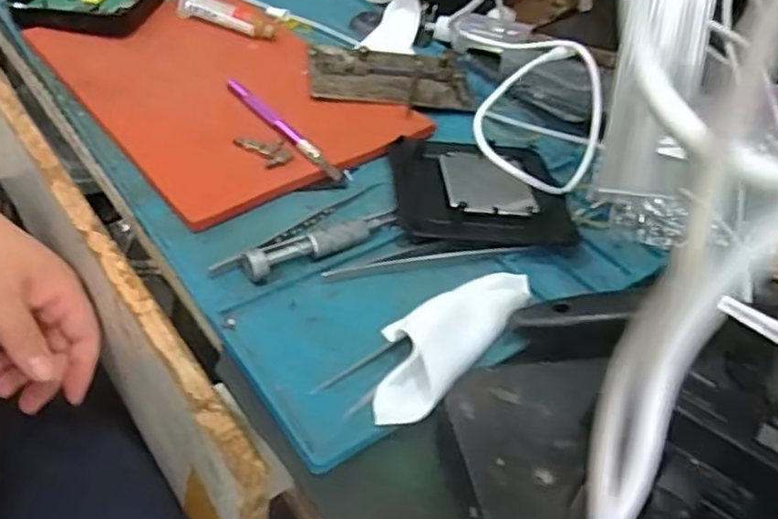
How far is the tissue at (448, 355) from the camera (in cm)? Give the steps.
Edges: (513, 273), (376, 425)
Physical size across the line of sight ≈ 10.4 cm
Apparent size = √((513 - 376)² + (425 - 273)²) = 205 px
Focal length ≈ 660 px
Distance = focal length × physical size / apparent size = 660 × 10.4 / 205 = 33.5 cm
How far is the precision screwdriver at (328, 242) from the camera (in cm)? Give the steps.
Edges: (245, 270), (394, 212)
Physical size across the line of sight ≈ 9.2 cm
Apparent size = √((394 - 245)² + (270 - 212)²) = 160 px
Distance = focal length × physical size / apparent size = 660 × 9.2 / 160 = 37.9 cm
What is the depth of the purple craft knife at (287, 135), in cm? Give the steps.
Edges: (227, 81), (343, 180)
Physical size across the line of sight ≈ 10.6 cm
Apparent size = √((343 - 227)² + (180 - 81)²) = 153 px
Distance = focal length × physical size / apparent size = 660 × 10.6 / 153 = 45.7 cm
